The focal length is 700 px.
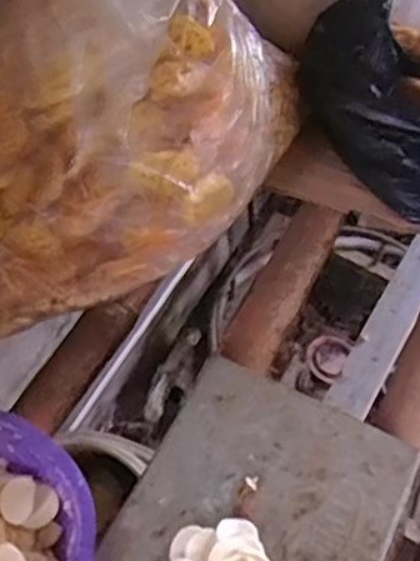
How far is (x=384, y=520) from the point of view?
60.5cm

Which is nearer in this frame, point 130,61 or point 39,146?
point 130,61

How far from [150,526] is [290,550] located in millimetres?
117

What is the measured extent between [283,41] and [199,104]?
31.6 centimetres

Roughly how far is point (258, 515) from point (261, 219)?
1197 mm

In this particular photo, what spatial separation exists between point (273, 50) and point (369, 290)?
3.579 ft

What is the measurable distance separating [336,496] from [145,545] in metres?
0.162

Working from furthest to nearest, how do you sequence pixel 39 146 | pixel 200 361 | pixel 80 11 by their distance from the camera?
pixel 200 361
pixel 39 146
pixel 80 11

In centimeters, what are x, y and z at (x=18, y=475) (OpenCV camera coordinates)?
(-16.8, 16.6, 64.8)

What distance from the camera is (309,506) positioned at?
616 mm

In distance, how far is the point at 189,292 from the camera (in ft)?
6.047

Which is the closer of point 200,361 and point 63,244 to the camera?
point 63,244

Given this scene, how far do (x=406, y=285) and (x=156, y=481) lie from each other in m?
0.648

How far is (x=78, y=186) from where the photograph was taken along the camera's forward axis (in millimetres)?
640

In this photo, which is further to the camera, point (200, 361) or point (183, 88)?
point (200, 361)

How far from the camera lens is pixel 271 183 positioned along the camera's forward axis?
830mm

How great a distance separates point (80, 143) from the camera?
619mm

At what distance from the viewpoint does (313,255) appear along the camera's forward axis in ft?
2.588

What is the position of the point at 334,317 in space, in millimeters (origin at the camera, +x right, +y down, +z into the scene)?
(316, 87, 1838)

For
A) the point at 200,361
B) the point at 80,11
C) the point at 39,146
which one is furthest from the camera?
the point at 200,361

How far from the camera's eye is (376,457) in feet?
2.066

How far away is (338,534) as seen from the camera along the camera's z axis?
60.2cm

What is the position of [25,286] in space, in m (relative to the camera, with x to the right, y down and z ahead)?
(-0.191, 0.004, 0.730)
